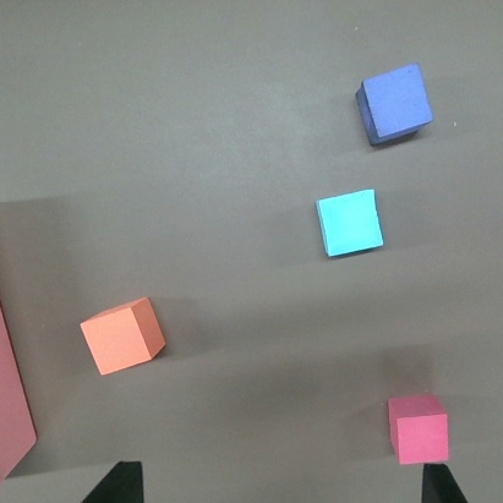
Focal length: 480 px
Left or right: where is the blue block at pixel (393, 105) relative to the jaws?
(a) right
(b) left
(a)
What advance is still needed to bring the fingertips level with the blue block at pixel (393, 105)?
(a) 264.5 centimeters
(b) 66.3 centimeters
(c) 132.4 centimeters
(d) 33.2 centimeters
(d)
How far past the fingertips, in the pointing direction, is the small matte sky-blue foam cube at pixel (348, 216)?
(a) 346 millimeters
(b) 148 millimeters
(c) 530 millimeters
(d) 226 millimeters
(a)
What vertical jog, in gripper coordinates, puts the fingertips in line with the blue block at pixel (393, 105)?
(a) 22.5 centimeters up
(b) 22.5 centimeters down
(a)
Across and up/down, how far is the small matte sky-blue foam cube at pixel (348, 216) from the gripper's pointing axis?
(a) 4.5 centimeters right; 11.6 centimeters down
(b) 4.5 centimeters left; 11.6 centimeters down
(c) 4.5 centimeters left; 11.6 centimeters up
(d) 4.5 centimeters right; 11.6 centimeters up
(d)
